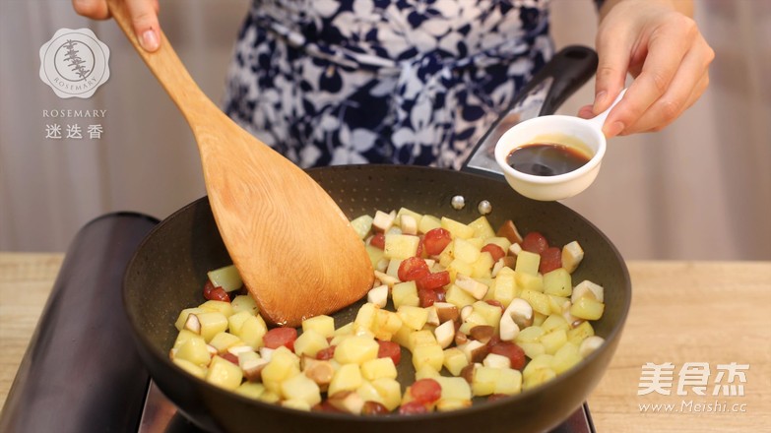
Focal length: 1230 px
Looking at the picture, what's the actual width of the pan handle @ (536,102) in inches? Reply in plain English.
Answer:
A gripper closing on the pan handle @ (536,102) needs an opening of about 1.0 in.
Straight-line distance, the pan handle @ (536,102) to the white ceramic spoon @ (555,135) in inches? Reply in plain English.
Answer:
The real-world distance between the pan handle @ (536,102) and the white ceramic spoon @ (555,135) is approximately 2.8 in.
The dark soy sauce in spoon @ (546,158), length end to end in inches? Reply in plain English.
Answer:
The maximum extent of the dark soy sauce in spoon @ (546,158) is roughly 1.9 in.
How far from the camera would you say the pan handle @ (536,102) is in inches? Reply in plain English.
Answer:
The camera sees the pan handle @ (536,102) at a depth of 31.6 in.
